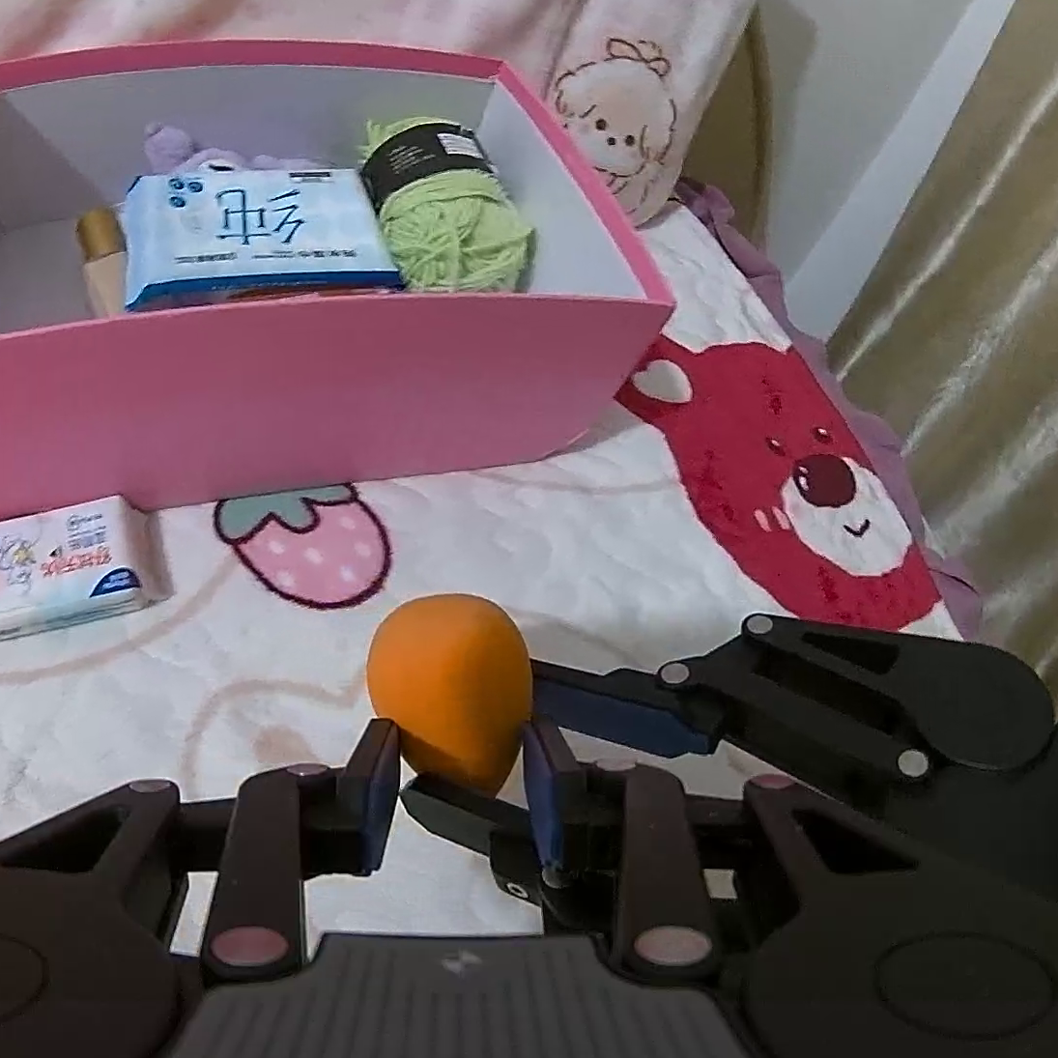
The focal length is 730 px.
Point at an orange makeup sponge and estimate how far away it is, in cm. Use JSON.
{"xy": [451, 681], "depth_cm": 15.0}
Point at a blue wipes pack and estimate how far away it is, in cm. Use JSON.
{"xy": [205, 237], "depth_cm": 27.6}
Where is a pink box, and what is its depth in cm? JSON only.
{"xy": [16, 402], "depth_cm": 18.7}
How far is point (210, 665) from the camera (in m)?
0.249
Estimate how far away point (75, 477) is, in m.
0.232
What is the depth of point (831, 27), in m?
0.536
